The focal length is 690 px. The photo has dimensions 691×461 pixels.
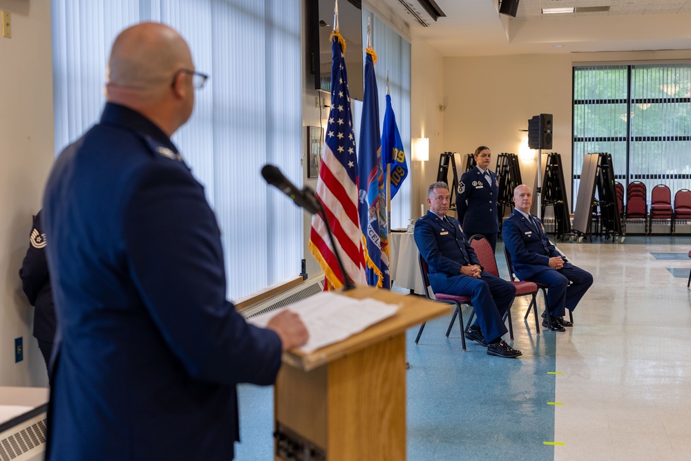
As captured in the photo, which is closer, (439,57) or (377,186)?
(377,186)

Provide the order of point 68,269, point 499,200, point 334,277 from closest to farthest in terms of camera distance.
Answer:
1. point 68,269
2. point 334,277
3. point 499,200

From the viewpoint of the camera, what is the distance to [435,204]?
5852 millimetres

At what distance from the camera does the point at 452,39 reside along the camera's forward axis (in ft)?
43.8

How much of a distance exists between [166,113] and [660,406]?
13.1 feet

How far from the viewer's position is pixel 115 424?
1259 mm

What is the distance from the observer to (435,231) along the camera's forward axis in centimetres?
576

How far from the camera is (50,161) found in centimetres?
342

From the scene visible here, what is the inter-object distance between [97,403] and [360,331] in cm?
52

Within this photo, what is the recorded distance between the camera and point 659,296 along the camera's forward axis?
7984 millimetres

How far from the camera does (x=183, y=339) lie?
121cm

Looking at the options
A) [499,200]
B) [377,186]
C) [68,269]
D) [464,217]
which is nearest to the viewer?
[68,269]

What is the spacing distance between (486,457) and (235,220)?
280 cm

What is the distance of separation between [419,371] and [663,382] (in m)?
1.69

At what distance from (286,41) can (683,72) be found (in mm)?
12143

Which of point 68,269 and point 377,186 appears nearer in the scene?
point 68,269

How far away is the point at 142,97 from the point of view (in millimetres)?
1309

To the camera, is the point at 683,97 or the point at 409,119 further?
the point at 683,97

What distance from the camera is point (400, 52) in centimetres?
1146

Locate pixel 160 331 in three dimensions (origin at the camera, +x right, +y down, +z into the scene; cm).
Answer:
(-33, 18, 124)

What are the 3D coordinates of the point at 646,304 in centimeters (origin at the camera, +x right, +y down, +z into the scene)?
(330, 81, 753)

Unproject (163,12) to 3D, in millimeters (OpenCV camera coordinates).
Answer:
(-1181, -1417, 4449)

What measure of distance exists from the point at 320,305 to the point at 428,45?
42.9 ft
